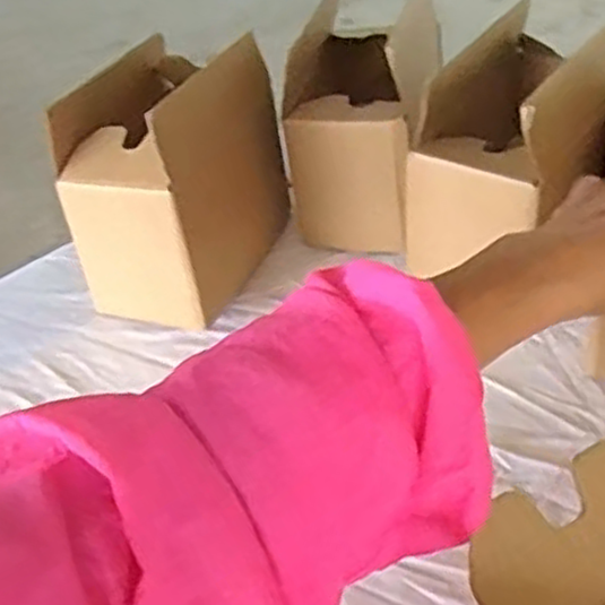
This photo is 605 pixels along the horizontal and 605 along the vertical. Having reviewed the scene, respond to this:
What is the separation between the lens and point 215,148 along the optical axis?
63.1 centimetres

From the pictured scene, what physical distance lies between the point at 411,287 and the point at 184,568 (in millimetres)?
128

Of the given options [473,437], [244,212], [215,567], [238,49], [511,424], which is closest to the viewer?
[215,567]

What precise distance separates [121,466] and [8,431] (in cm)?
4.2

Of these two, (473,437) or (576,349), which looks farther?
(576,349)

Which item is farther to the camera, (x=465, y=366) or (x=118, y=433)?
(x=465, y=366)

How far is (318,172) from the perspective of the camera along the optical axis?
2.112 ft

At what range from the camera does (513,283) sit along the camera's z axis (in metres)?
0.353

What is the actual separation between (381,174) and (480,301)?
1.007 ft

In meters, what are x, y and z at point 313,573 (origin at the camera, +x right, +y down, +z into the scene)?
(0.004, 0.088, 0.271)

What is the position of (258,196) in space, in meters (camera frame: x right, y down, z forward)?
(-0.038, -0.091, 0.706)

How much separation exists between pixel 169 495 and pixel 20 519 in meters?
0.042

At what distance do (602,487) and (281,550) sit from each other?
0.419 feet

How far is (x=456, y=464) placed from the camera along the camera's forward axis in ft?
0.969

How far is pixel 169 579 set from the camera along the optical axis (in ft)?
0.775

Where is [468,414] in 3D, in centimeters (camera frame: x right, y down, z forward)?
(5.8, 3.9, 29.4)

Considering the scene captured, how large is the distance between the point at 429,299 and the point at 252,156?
40.6 centimetres

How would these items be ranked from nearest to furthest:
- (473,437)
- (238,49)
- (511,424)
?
(473,437) < (511,424) < (238,49)

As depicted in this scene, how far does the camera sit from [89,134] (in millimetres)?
599

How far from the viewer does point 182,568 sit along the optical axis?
240mm

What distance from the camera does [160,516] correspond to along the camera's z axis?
241 millimetres

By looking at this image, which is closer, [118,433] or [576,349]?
[118,433]

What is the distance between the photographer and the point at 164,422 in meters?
0.261
